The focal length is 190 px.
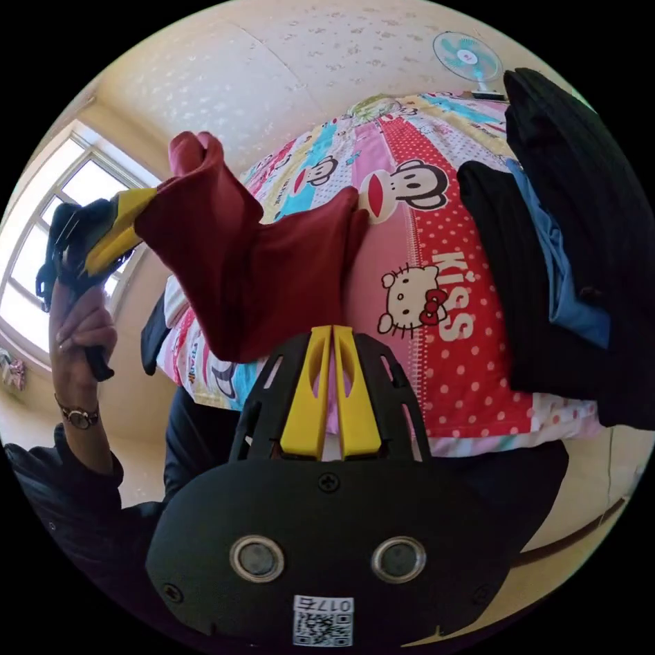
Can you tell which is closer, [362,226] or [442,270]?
[442,270]

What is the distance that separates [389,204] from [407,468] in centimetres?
30.4

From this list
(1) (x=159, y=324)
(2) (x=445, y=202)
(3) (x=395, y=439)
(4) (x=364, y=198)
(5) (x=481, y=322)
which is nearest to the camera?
(3) (x=395, y=439)

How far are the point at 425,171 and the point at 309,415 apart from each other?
377 mm

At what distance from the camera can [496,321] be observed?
0.121 m

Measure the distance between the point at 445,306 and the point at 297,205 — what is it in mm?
401

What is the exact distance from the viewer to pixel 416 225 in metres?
0.202

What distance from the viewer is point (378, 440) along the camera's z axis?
0.059m

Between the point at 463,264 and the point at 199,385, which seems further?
the point at 199,385

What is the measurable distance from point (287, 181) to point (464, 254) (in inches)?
22.89

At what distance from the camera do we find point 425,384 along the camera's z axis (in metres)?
0.136

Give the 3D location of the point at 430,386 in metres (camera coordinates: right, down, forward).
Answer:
(0.080, 0.046, 0.134)

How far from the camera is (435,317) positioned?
0.483ft

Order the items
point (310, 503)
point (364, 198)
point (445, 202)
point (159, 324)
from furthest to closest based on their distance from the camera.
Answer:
point (159, 324) > point (364, 198) > point (445, 202) > point (310, 503)

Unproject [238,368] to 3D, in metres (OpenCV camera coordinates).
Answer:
(-0.126, 0.058, 0.253)

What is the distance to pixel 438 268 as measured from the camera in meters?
0.164

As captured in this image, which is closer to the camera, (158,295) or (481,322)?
(481,322)

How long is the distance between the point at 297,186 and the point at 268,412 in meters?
0.573

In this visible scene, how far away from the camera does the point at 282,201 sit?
0.448m

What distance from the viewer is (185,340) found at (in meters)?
0.391

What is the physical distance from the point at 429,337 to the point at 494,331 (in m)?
0.055

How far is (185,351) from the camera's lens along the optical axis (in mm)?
374

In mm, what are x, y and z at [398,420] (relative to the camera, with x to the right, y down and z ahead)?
(26, 35, 65)
